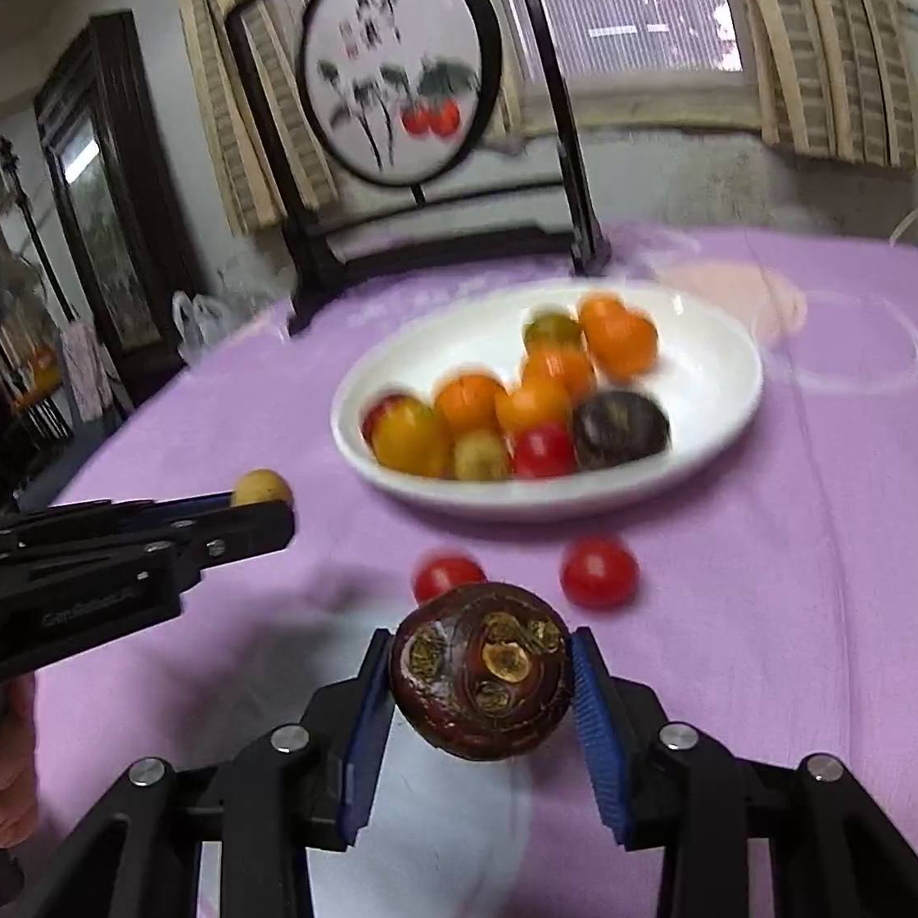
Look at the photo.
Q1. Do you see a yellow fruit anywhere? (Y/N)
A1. Y

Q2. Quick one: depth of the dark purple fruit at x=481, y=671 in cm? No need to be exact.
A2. 10 cm

